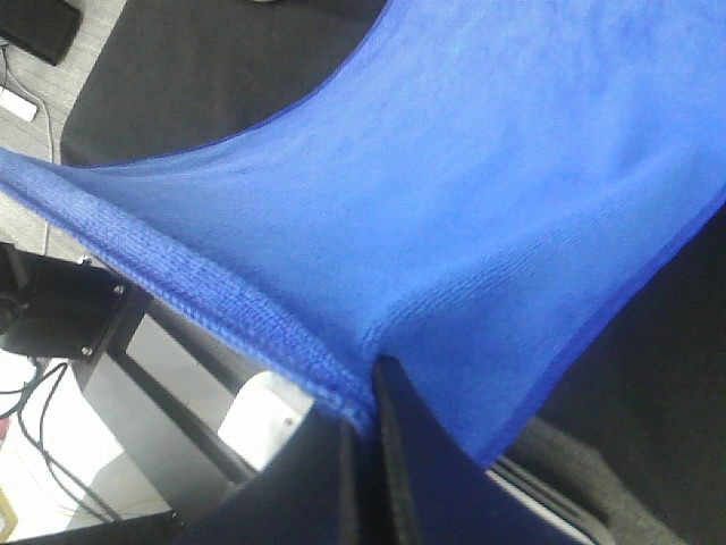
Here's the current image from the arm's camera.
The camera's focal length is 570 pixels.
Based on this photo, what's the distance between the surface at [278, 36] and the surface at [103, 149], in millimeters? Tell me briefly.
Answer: Roughly 249 mm.
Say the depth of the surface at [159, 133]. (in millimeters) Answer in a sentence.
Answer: The surface at [159, 133] sits about 621 mm away.
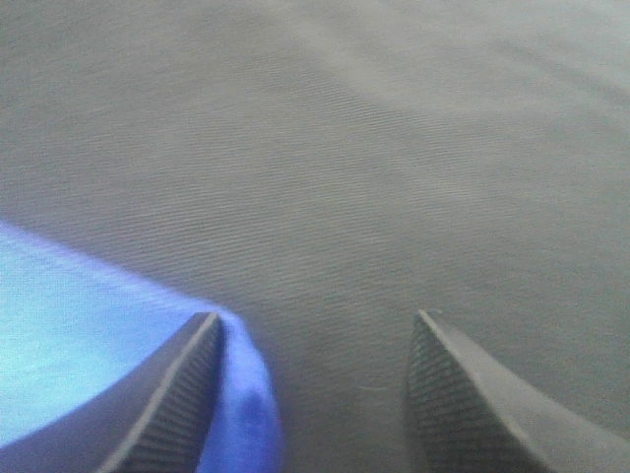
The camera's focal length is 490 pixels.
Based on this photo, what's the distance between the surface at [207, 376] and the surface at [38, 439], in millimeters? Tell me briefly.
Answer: Roughly 44 mm.
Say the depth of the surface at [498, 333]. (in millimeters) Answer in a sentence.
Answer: The surface at [498, 333] sits about 176 mm away.
